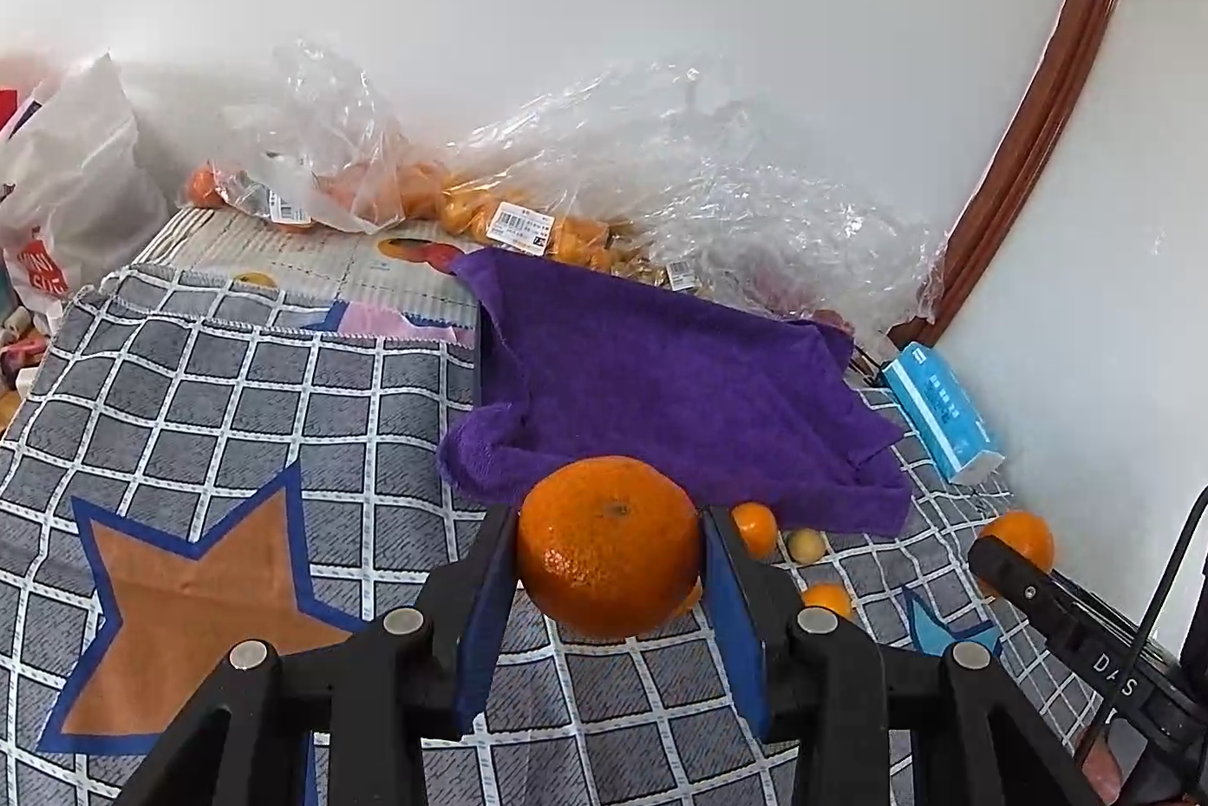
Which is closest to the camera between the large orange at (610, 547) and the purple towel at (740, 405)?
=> the large orange
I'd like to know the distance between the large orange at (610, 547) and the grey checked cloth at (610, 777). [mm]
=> 146 mm
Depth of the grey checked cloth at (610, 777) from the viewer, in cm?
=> 17.4 cm
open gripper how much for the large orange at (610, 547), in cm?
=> 3.9 cm
